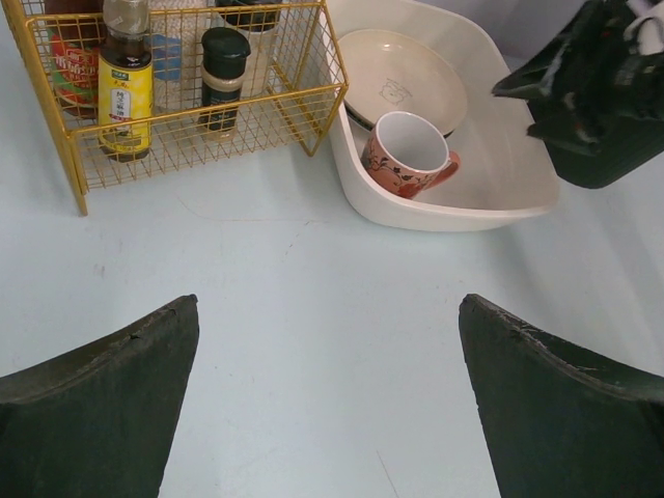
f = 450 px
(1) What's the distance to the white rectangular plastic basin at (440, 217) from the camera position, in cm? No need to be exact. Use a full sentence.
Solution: In this image, the depth of the white rectangular plastic basin at (440, 217) is roughly 46 cm.
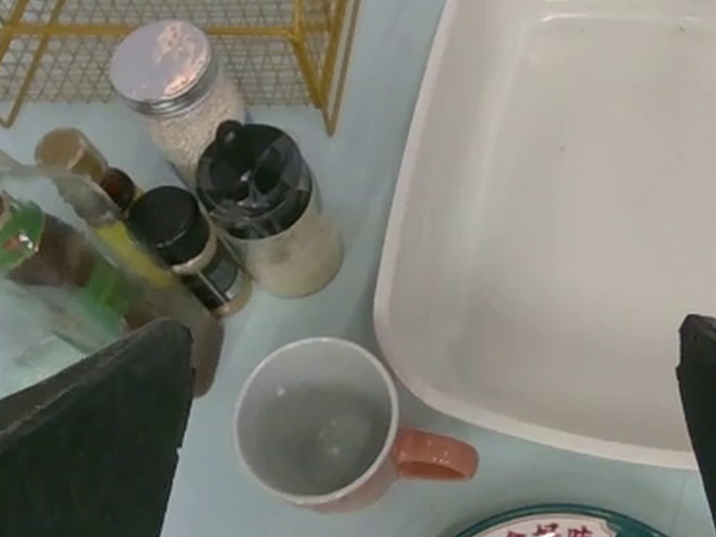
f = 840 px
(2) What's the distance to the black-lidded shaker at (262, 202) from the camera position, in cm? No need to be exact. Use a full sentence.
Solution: In this image, the depth of the black-lidded shaker at (262, 202) is roughly 45 cm.
